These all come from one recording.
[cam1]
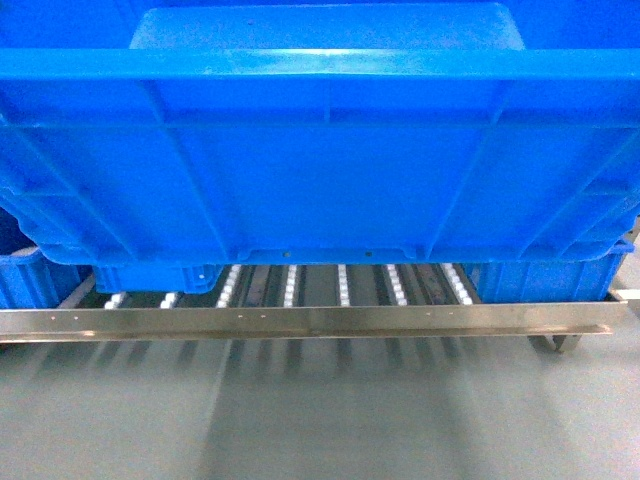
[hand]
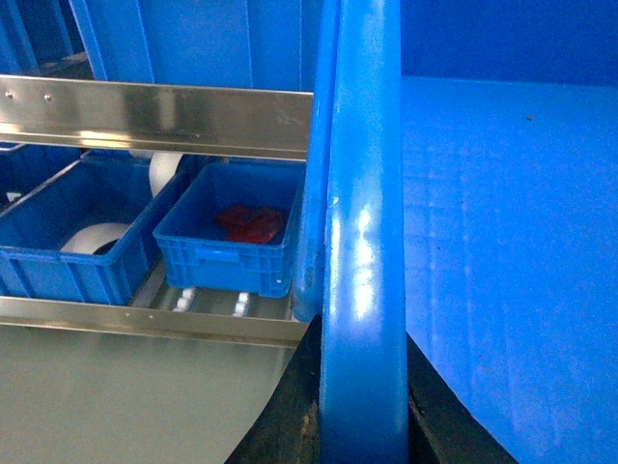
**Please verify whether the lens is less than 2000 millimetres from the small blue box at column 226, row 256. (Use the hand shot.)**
yep

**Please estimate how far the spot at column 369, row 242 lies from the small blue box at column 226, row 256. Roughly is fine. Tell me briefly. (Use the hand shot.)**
826 millimetres

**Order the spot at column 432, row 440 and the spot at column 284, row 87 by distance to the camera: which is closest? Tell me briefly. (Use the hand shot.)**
The spot at column 432, row 440 is closer.

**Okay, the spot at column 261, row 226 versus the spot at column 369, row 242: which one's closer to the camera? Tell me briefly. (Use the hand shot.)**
The spot at column 369, row 242 is nearer.

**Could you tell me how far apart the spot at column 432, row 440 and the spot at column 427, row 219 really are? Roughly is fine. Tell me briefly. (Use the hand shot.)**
My estimate is 204 millimetres.

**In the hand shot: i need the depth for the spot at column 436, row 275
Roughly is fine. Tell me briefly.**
Looks like 240 millimetres.

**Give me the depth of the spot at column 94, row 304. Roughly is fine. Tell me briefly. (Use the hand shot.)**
Looks like 890 millimetres.

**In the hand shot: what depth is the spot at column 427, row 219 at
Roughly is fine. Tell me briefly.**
255 millimetres, roughly.

